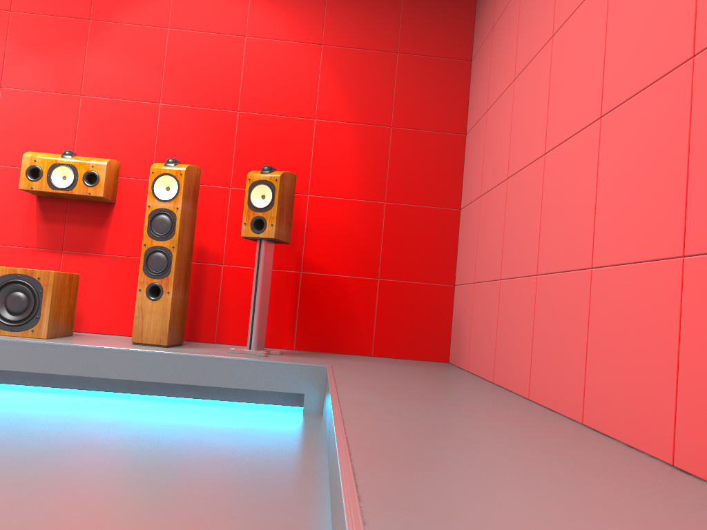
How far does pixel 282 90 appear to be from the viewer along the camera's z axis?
3.99 metres

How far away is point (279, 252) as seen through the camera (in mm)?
3921

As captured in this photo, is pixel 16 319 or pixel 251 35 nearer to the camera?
pixel 16 319

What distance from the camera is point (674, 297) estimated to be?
1.51 meters

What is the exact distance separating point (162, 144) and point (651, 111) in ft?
9.99

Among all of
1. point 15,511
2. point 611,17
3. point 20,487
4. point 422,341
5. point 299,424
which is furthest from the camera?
point 422,341

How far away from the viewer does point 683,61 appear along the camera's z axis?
5.11ft

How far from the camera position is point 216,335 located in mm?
3865

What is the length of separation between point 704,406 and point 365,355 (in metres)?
2.67

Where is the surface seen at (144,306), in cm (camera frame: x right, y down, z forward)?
(-114, 23, 334)

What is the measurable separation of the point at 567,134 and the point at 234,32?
254 cm

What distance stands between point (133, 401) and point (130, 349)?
258 mm

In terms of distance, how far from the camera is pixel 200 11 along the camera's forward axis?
3988 millimetres

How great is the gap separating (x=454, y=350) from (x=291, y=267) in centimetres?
116

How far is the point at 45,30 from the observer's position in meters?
3.93

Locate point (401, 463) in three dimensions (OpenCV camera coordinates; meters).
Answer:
(0.10, 0.41, 1.26)

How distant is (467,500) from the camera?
1.05 metres

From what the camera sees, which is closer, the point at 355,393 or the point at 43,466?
the point at 43,466

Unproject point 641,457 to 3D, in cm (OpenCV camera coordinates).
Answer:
(72, 48, 153)

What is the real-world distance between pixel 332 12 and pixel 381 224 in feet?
4.72

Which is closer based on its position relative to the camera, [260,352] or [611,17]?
[611,17]

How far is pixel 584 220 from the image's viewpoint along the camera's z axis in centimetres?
207

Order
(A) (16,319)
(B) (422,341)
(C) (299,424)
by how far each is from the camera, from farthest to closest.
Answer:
(B) (422,341) > (A) (16,319) > (C) (299,424)
